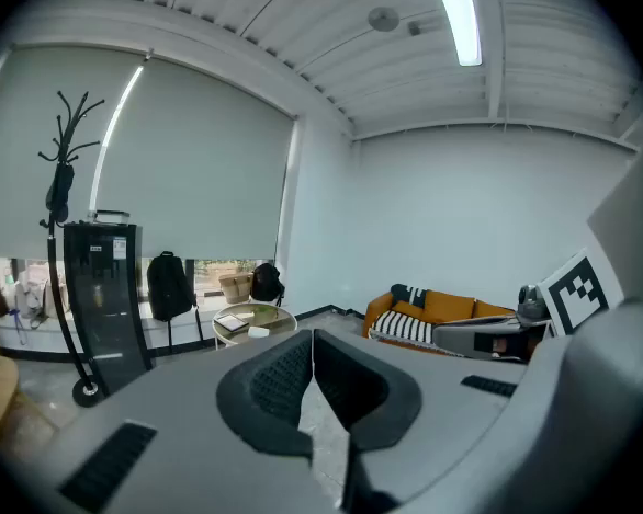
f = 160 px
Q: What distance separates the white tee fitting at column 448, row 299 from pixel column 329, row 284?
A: I can't see the white tee fitting here.
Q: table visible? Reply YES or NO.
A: YES
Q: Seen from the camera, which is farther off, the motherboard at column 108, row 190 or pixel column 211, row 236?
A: I can't see the motherboard here.
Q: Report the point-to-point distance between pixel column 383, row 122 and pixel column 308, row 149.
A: 137 centimeters
